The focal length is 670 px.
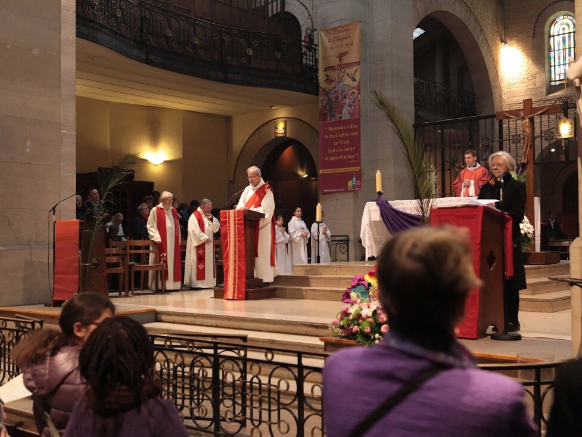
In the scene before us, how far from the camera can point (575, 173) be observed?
21135mm

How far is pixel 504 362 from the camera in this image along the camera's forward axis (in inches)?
178

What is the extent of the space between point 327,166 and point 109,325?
14059mm

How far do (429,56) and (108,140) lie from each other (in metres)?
10.9

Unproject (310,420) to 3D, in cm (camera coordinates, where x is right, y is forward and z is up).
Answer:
(14, 496, -150)

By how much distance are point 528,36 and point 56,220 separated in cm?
1765

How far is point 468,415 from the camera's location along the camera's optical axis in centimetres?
117

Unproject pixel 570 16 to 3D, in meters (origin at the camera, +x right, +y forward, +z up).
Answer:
(8.81, 20.89, 6.36)

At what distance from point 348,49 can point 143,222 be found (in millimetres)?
6310

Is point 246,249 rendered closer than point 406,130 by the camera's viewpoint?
No

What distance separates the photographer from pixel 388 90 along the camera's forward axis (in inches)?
613

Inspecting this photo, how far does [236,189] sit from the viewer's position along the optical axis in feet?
65.0

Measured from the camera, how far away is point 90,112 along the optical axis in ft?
60.6

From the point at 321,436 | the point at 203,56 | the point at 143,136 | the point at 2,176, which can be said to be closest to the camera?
the point at 321,436

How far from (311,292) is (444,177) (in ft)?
28.7

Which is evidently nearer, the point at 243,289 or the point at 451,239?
the point at 451,239

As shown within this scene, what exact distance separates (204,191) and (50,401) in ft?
55.9

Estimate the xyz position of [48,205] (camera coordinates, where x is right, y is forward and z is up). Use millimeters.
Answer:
(-3291, 9154, 170)

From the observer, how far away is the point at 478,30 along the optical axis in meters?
20.6

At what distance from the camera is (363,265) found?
988 cm

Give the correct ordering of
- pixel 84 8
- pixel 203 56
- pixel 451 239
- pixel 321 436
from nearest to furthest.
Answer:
pixel 451 239 < pixel 321 436 < pixel 84 8 < pixel 203 56

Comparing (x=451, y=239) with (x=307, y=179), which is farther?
(x=307, y=179)

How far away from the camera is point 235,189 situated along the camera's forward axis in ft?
65.1
